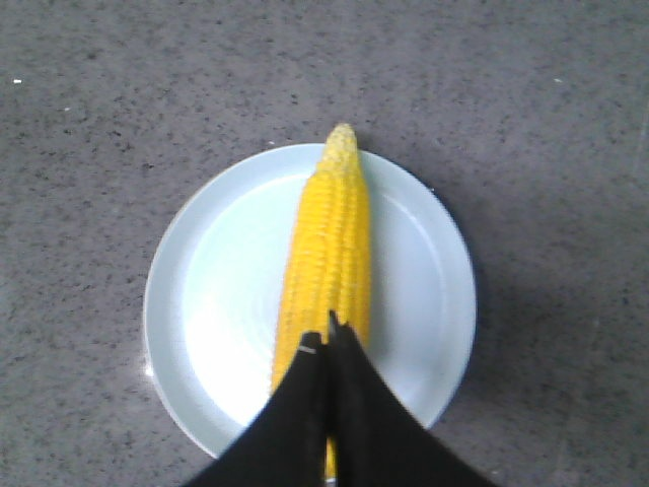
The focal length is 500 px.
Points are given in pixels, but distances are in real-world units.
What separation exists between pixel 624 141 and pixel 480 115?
0.266ft

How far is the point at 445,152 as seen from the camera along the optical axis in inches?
11.78

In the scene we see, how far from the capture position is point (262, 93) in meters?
0.321

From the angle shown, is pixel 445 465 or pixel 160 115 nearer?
pixel 445 465

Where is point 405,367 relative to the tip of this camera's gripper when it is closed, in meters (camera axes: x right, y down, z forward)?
(0.043, 0.043, 0.158)

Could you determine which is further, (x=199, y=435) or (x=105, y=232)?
(x=105, y=232)

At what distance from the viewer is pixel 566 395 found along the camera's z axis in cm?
26.8

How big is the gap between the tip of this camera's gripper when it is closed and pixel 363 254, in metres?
0.140

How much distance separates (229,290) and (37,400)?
0.134 meters

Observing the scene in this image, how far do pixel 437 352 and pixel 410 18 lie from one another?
0.675ft

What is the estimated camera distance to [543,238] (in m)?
0.284

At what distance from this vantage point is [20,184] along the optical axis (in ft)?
1.087

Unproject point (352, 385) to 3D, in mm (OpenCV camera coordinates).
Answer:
(5, 27, 87)

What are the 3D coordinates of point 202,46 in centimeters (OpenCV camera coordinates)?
(-7.9, -12.3, 33.4)

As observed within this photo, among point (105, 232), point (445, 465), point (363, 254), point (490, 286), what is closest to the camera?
point (445, 465)

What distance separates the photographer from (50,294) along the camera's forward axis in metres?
0.314

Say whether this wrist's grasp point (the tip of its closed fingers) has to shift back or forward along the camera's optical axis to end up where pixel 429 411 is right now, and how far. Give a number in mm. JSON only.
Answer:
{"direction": "forward", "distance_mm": 142}

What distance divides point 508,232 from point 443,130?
0.235 feet

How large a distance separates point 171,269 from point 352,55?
0.174 m

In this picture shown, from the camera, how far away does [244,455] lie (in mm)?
68

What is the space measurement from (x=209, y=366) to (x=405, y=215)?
0.142m

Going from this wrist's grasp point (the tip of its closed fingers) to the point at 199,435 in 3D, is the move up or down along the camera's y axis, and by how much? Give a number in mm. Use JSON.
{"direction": "down", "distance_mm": 78}

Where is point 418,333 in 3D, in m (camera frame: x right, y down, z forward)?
(0.054, 0.056, 0.277)

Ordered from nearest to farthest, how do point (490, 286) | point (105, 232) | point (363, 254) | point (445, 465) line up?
point (445, 465), point (363, 254), point (490, 286), point (105, 232)

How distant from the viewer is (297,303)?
0.800 feet

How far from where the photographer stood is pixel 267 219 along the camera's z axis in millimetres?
301

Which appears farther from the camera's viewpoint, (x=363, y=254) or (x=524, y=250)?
(x=524, y=250)
